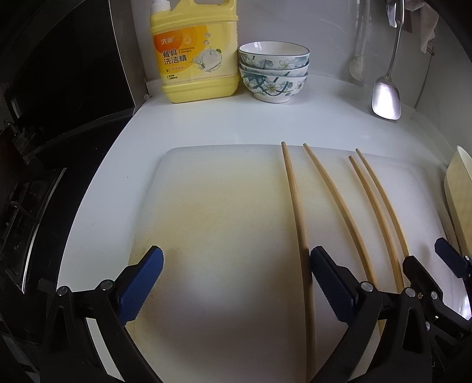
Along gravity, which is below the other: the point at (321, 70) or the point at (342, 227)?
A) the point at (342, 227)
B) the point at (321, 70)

A)

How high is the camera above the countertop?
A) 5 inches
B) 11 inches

A)

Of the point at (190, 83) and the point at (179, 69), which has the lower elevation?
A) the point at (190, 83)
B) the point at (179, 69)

A)

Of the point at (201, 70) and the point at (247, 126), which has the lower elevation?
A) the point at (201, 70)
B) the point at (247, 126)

B)

